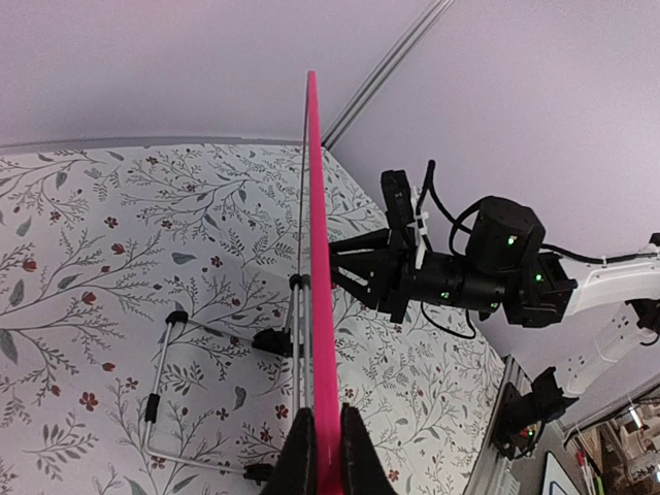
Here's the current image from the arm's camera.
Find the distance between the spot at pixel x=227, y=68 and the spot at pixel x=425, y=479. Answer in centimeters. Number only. 68.2
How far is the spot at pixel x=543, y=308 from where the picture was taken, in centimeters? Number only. 32.2
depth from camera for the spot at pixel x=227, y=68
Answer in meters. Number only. 0.517
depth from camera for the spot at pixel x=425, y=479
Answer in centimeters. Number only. 38.2
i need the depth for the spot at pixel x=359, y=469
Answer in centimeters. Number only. 6.2
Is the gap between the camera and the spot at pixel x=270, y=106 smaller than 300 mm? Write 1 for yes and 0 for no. 0
